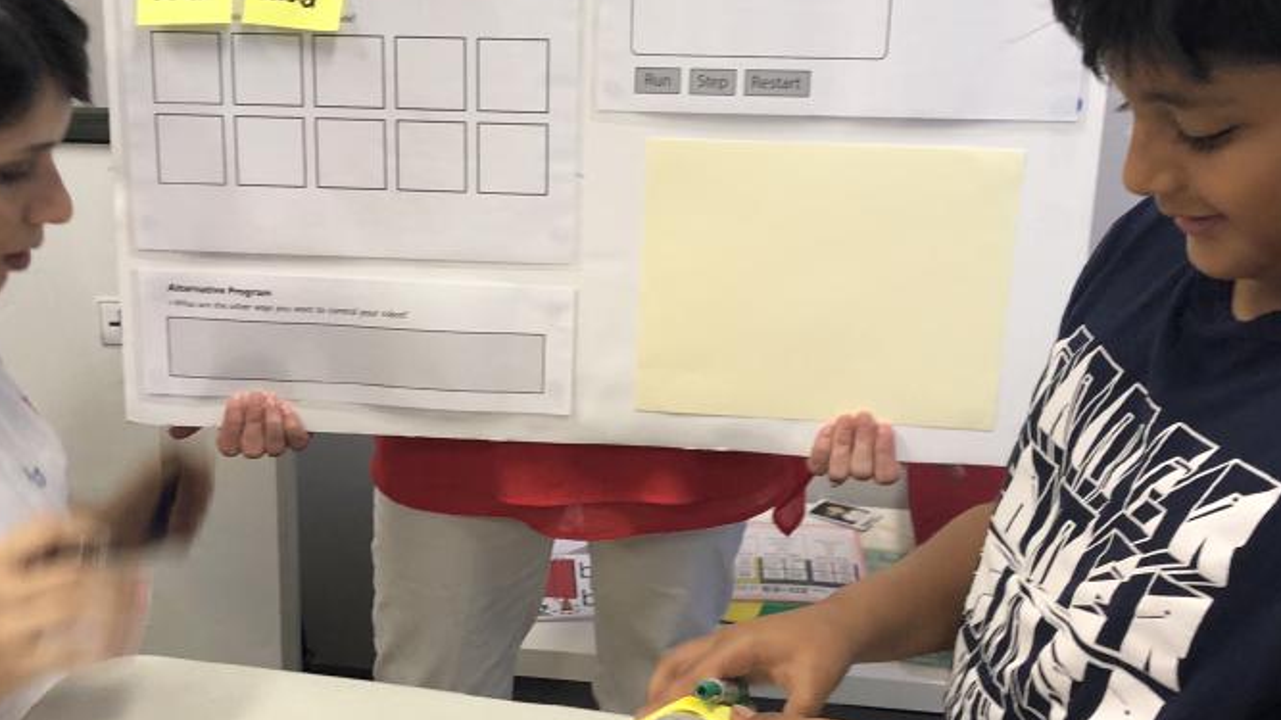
> For this image, determine the depth of the spot at 684,354. A rough figure will do.
Looks like 1.5 m.
> Estimate how far from the lens the large white poster board is. A rough figure will do.
The camera is 1.5 m from the large white poster board.
> Estimate the distance from the camera to the yellow sticky note at pixel 824,281. A rough figure will do.
The camera is 1.5 m from the yellow sticky note at pixel 824,281.
> Order the spot at 563,319 and the yellow folded paper by distance to the camera: which is closest?
Should be the yellow folded paper.
> What is the depth value of the spot at 181,164? A rough figure will do.
The spot at 181,164 sits about 1.5 m away.
> How far does the camera sit from the spot at 1266,365? A rough figure will do.
It's about 1.0 m away.
